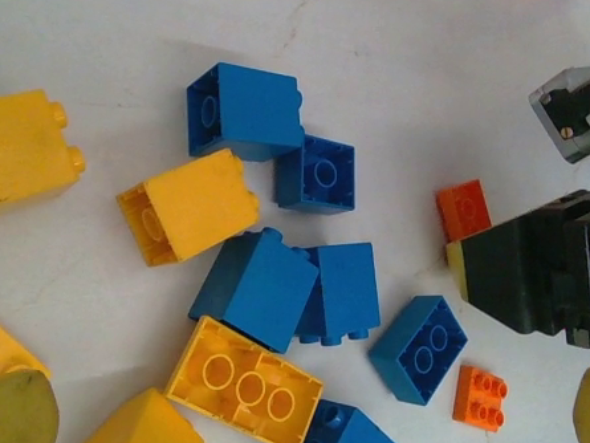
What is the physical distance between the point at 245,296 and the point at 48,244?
7.4 cm

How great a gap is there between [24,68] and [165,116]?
5.6 centimetres

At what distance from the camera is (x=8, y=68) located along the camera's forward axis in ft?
0.621

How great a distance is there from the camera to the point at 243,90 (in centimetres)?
21.0

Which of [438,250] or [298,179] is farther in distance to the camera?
[438,250]

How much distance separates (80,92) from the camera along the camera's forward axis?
203mm

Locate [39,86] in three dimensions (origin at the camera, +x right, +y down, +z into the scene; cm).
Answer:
(-9.6, -5.1, 19.4)

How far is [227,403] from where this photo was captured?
203 mm

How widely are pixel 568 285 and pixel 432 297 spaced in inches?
2.77

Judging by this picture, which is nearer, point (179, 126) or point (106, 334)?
point (106, 334)

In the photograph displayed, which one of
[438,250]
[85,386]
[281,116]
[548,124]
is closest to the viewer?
[85,386]

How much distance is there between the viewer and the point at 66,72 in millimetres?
201

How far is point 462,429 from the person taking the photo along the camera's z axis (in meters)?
0.306

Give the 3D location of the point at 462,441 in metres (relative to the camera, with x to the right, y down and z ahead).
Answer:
(0.097, 0.128, 0.305)

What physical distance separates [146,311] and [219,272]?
0.032 metres

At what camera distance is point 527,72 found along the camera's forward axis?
1.321 ft

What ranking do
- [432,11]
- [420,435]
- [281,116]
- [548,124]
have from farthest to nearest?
1. [432,11]
2. [420,435]
3. [548,124]
4. [281,116]

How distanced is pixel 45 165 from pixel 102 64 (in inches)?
2.55

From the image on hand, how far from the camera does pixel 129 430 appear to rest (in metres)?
0.176

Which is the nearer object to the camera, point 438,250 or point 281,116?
point 281,116

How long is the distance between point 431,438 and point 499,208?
6.24 inches

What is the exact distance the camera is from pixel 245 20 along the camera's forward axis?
0.829 feet

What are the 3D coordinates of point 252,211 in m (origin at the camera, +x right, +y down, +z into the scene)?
(-0.017, -0.004, 0.205)
